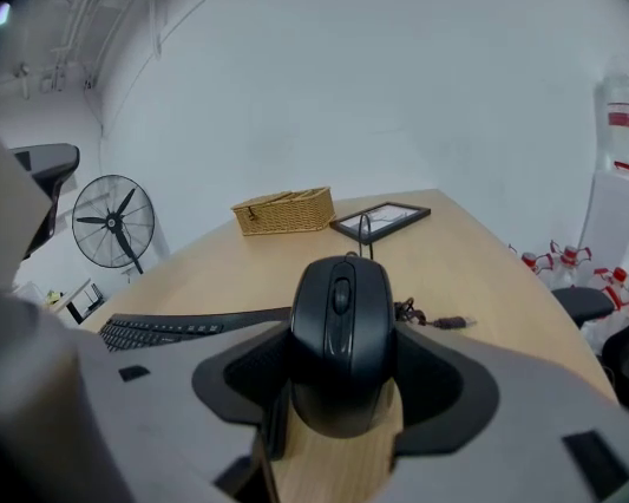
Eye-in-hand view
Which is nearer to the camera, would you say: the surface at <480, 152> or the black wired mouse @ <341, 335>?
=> black wired mouse @ <341, 335>
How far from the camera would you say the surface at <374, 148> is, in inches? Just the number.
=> 21.7
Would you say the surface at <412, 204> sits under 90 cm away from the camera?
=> yes
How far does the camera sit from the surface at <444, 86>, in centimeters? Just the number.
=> 34.9
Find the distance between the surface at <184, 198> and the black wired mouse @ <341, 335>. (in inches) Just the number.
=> 54.5
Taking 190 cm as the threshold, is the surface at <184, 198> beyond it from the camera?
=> no
